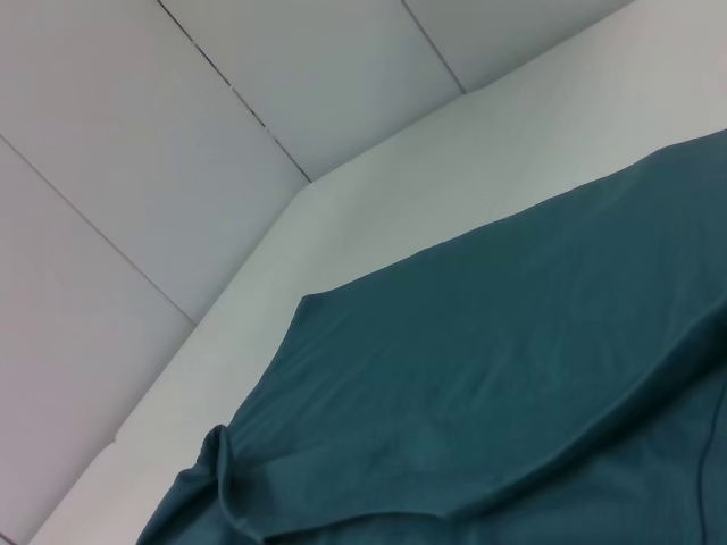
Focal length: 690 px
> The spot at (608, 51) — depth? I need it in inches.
31.0 in
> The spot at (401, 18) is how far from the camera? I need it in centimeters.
100.2 cm
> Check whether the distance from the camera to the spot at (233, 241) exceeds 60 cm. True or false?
True
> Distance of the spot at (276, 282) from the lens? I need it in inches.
37.9 in
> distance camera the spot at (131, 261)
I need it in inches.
40.5 in
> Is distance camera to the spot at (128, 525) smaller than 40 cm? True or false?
False
